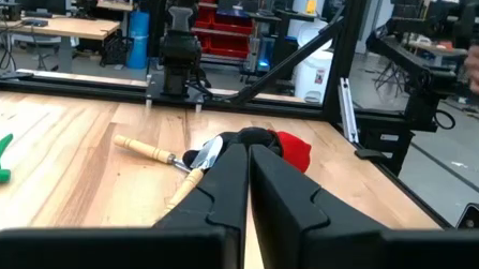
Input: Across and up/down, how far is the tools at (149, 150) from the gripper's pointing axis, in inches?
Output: left by 4.5 in; down by 7.4 in
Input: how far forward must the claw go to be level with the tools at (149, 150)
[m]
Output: 0.367 m
